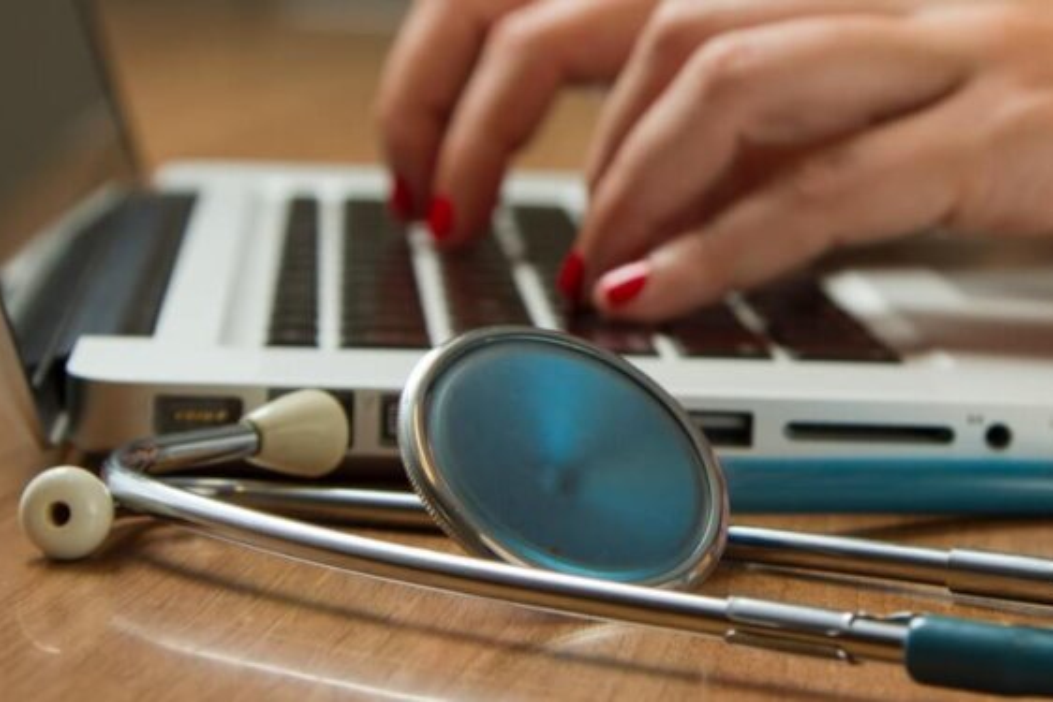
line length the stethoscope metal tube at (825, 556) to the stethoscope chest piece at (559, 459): 3.6 centimeters.
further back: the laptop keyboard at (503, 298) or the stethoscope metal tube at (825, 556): The laptop keyboard.
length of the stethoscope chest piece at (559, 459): 4.3 centimeters.
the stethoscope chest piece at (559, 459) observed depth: 43.4 centimeters.
